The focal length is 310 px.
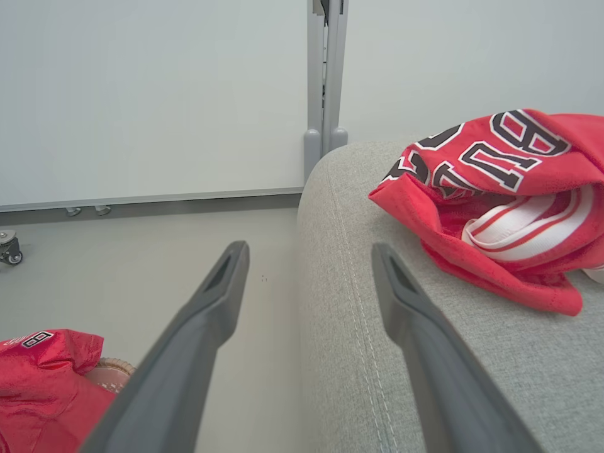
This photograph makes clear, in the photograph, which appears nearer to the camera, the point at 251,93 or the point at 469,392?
the point at 469,392

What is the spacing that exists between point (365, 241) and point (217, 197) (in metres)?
0.625

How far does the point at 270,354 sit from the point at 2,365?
1.221ft

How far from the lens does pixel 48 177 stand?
73.9cm

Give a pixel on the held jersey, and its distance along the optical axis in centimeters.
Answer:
(21, 371), 28.1 centimeters

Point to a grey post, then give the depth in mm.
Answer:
(316, 92), 678 mm

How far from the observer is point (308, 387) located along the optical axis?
0.881ft

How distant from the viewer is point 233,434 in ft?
1.507

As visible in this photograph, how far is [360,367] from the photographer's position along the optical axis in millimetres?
212

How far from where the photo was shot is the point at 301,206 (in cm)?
45.2

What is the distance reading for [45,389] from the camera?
0.956ft

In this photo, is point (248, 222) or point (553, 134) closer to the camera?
point (553, 134)

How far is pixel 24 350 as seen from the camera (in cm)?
29.3

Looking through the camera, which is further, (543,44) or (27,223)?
(27,223)

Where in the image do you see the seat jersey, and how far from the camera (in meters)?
(525,189), 0.192 meters

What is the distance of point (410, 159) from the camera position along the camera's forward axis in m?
0.272

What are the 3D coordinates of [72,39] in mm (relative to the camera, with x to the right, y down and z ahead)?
(-439, -358, 564)

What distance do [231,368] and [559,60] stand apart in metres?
0.946

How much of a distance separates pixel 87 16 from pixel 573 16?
970 mm

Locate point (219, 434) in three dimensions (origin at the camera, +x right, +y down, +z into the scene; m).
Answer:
(-0.125, 0.313, 0.458)
